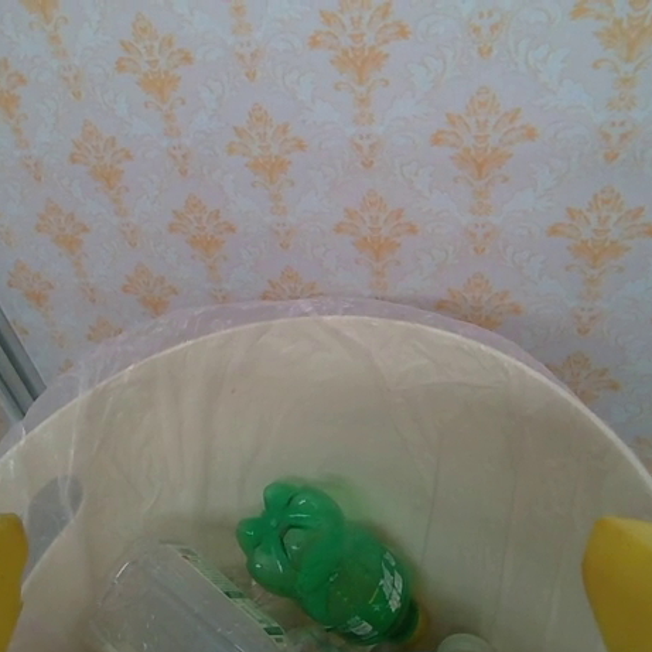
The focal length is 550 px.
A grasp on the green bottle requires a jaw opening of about fifty-six millimetres.
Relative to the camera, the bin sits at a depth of two hundred eighty-seven millimetres.
